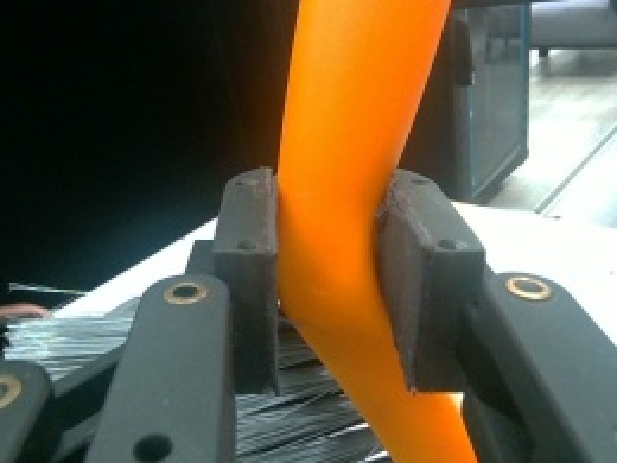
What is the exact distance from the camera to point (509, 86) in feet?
6.275

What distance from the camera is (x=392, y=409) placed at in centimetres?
10.4

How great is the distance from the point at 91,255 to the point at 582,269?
102.6cm

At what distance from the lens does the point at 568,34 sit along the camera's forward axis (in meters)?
3.008

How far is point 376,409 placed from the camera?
105 mm

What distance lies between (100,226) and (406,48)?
1186 millimetres

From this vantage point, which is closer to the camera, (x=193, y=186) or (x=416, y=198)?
(x=416, y=198)

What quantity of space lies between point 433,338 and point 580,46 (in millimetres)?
3555

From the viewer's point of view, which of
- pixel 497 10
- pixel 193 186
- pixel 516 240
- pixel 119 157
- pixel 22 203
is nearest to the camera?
pixel 516 240

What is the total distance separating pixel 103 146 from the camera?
1.134 m

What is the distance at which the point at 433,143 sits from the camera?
63.87 inches

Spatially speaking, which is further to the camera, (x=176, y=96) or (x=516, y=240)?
(x=176, y=96)

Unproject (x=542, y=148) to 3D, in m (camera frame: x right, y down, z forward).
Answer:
(1.039, -0.371, 2.322)

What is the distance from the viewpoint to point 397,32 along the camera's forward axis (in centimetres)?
8.1

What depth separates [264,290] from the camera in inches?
3.02

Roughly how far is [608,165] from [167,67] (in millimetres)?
1756

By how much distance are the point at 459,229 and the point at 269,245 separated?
3.0 centimetres

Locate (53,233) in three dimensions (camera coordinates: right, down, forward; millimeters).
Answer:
(-547, 5, 1084)

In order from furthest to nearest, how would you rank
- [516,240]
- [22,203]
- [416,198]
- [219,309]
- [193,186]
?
[193,186] → [22,203] → [516,240] → [416,198] → [219,309]

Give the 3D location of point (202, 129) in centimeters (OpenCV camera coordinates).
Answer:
(-27.5, -26.6, 132.7)

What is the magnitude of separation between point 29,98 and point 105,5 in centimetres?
26.2

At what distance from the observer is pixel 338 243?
0.306 feet

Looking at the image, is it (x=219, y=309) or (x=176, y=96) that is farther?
(x=176, y=96)
